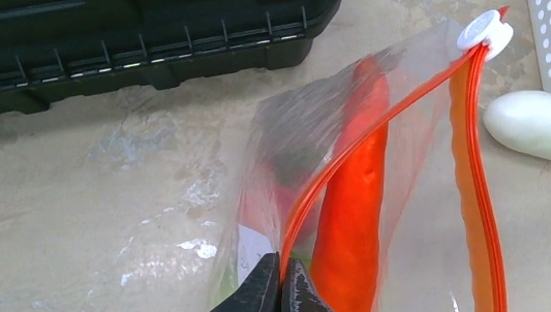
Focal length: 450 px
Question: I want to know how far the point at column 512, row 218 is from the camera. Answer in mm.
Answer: About 398mm

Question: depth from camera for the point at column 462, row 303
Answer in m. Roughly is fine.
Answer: About 0.38m

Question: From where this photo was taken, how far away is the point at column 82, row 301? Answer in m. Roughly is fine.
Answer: About 0.38m

